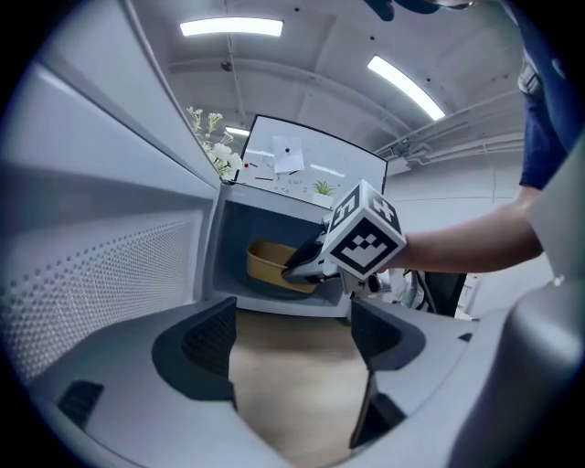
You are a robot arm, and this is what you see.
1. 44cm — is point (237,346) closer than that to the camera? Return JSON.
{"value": true}
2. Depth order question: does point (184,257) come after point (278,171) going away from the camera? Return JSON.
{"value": false}
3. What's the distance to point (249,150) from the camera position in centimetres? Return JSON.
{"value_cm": 88.7}
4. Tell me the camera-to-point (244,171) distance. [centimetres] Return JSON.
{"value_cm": 90.3}
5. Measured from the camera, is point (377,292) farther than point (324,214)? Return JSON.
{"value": false}
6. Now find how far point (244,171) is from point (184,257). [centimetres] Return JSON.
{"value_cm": 92.4}
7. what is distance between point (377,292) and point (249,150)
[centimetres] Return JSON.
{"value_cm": 108.7}
